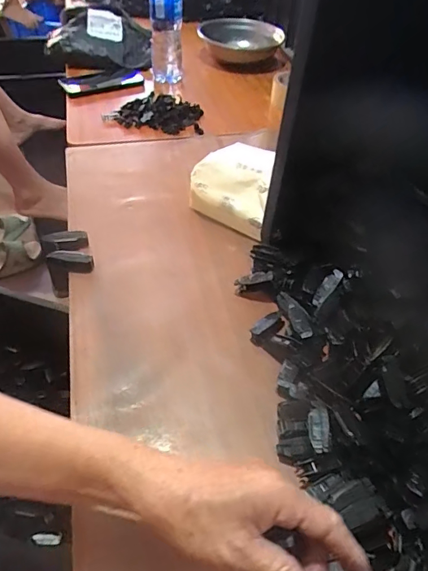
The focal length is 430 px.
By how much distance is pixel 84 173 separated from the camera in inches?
27.39

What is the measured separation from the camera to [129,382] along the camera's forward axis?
453mm

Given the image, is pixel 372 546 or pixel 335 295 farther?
pixel 335 295

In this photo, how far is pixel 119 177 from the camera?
0.703m

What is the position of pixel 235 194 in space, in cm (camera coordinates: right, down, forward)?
(3.0, -12.7, 60.1)

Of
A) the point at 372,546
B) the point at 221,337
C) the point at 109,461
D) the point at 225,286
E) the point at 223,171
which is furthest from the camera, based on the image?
the point at 223,171

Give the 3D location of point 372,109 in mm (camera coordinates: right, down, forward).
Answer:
(168, -187, 457)

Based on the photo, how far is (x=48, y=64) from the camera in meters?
1.554

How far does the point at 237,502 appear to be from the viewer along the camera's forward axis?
0.836ft

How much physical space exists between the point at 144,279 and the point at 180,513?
1.080 ft

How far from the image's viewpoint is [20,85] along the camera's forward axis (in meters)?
1.638

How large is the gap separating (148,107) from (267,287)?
18.98 inches

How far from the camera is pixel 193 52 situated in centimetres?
106.6

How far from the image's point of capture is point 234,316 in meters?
0.515

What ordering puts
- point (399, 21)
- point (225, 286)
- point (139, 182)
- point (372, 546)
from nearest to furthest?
1. point (372, 546)
2. point (399, 21)
3. point (225, 286)
4. point (139, 182)

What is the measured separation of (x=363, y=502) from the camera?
1.138 feet

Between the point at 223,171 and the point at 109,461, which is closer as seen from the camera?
the point at 109,461

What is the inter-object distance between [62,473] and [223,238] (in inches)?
15.51

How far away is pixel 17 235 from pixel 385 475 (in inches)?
55.27

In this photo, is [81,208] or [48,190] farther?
[48,190]

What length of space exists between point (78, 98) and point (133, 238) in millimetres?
462

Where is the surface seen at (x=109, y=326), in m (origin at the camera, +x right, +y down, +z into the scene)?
(-0.119, 0.046, 0.490)

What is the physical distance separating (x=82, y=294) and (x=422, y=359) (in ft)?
1.221
